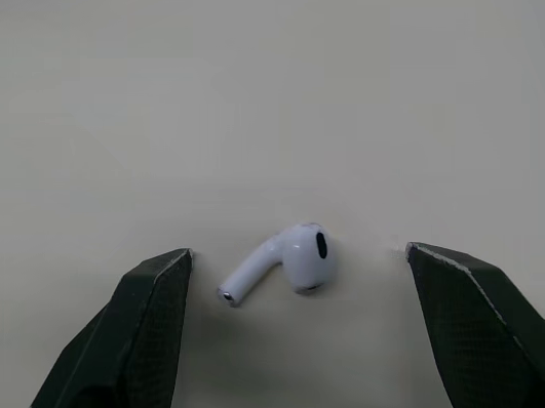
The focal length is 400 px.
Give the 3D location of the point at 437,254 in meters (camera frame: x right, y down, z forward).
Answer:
(0.037, 0.011, 0.089)

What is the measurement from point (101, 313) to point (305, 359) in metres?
0.05

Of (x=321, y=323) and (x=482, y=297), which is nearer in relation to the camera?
(x=482, y=297)

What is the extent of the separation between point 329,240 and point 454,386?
1.68 inches

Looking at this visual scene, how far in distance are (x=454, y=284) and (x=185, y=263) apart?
59 mm

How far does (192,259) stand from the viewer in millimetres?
99

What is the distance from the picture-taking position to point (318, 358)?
97 millimetres

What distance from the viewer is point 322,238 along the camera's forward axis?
99mm

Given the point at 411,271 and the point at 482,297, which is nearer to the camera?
the point at 482,297

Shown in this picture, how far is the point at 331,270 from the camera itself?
10.1cm

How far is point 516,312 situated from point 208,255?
0.07 meters

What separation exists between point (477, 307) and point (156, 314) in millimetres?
64

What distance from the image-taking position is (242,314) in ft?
0.32

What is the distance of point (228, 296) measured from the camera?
0.314 feet

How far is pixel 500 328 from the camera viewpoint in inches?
2.52

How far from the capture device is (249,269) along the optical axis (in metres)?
0.10

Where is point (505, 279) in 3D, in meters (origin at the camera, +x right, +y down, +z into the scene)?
(0.043, 0.014, 0.073)

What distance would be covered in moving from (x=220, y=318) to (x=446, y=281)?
0.05 m

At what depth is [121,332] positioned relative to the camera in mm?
69

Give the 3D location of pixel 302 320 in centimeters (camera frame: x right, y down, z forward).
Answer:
(0.7, 2.9, 10.0)
